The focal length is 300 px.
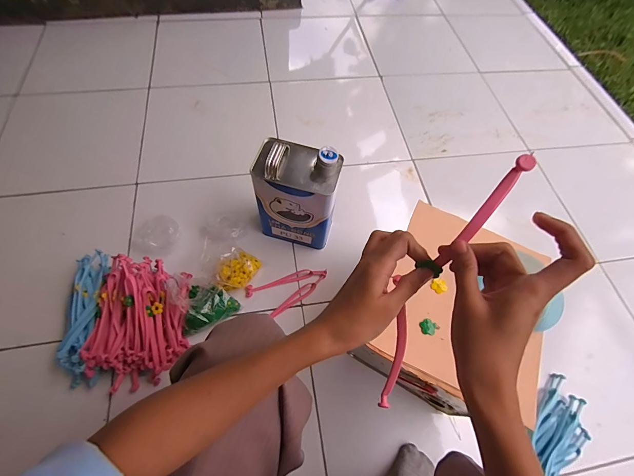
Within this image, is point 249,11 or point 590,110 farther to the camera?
point 249,11

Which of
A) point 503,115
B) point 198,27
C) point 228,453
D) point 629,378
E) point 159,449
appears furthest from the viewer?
point 198,27

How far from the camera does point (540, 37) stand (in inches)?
48.28

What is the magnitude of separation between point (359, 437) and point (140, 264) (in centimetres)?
54.2

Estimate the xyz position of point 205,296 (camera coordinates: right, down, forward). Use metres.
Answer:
(-0.230, 0.121, 0.630)

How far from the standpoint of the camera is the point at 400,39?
124.2cm

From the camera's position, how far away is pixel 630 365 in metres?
0.662

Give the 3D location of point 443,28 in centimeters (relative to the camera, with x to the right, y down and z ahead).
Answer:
(49.2, -81.2, 118.0)

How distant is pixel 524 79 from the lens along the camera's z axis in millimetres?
1109

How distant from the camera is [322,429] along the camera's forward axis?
1.951 ft

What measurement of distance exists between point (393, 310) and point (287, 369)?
10.1 cm

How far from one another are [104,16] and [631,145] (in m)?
1.854

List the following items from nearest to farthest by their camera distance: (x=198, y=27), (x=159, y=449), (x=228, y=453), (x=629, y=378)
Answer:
(x=159, y=449), (x=228, y=453), (x=629, y=378), (x=198, y=27)

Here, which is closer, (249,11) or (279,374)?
(279,374)

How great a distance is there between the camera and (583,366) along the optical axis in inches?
27.39

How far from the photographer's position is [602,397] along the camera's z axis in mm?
647

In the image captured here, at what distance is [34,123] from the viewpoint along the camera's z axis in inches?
33.75

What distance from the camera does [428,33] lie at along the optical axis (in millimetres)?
1199

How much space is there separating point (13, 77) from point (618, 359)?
6.124 feet

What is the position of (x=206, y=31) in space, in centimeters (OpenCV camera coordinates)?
(-41.1, -76.8, 113.3)

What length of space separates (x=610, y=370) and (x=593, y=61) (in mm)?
1631

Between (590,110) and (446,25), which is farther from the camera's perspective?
(446,25)

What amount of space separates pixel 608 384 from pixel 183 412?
0.866 meters
